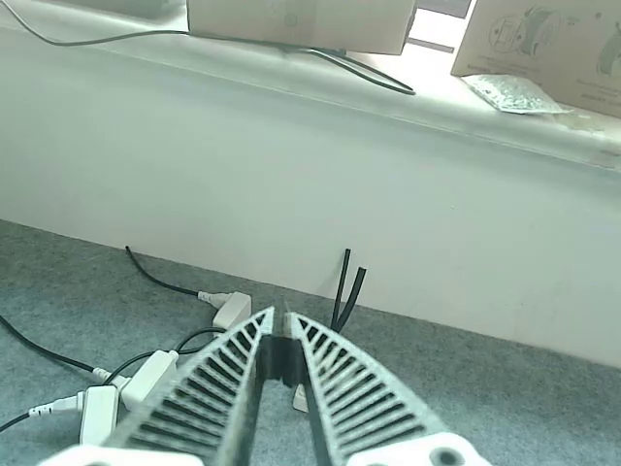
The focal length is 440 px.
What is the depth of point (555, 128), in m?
0.350
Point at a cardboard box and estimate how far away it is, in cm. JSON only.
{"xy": [374, 26], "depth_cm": 36.7}
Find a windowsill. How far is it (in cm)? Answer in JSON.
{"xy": [583, 136], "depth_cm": 34.9}
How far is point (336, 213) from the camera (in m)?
0.456
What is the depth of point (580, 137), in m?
0.350
